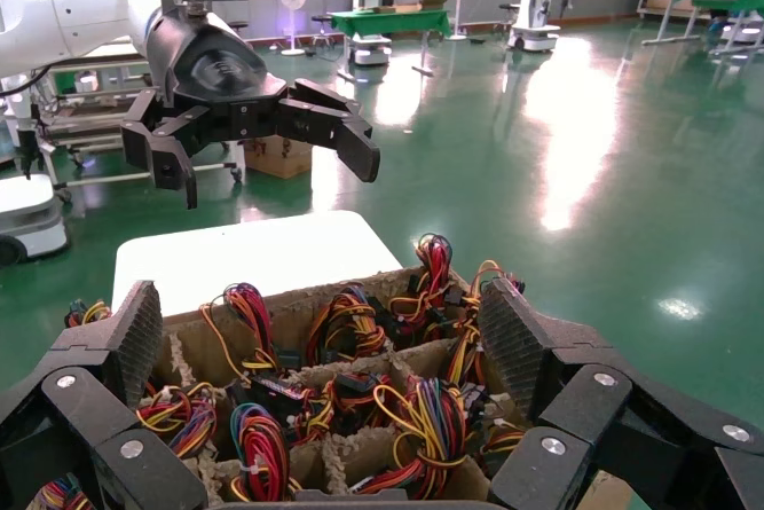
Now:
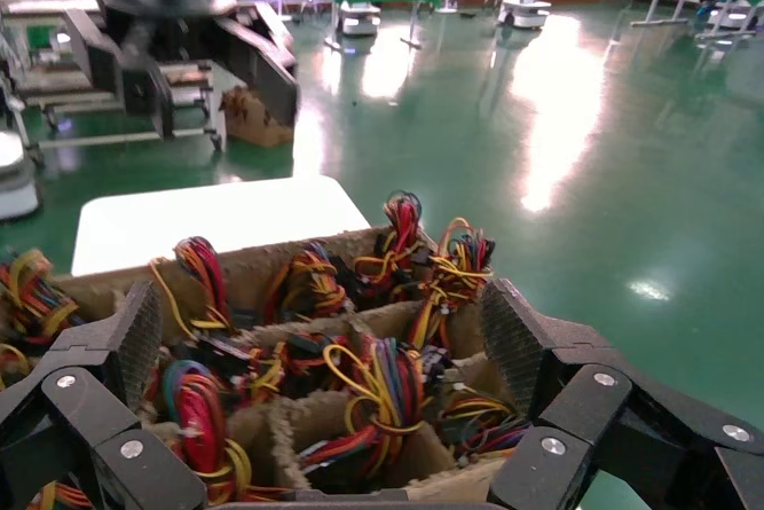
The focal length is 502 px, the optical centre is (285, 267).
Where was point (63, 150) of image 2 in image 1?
[88, 188]
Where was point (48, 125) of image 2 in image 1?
[74, 163]
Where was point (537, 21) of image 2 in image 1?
[547, 44]
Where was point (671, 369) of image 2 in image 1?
[707, 391]
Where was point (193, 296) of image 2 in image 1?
[241, 338]
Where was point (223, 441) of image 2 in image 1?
[286, 478]
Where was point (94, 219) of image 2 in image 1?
[130, 260]
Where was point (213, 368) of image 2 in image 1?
[270, 409]
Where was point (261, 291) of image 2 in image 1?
[303, 332]
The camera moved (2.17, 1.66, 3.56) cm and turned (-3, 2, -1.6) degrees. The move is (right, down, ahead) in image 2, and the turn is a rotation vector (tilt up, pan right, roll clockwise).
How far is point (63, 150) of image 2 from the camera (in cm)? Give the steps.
In image 1: (88, 188)
Lens distortion: small
Without the rotation = (88, 188) rotated by (3, -2, 1.6) degrees = (68, 154)
Parallax in x = 68 − 63 = 5 px, too small to triangulate
Depth by eye ≈ 305.7 cm
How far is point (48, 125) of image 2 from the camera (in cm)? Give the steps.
In image 1: (74, 163)
Lens distortion: small
Without the rotation = (74, 163) rotated by (3, -2, 1.6) degrees = (54, 127)
Parallax in x = 54 − 48 = 6 px, too small to triangulate
Depth by eye ≈ 339.9 cm
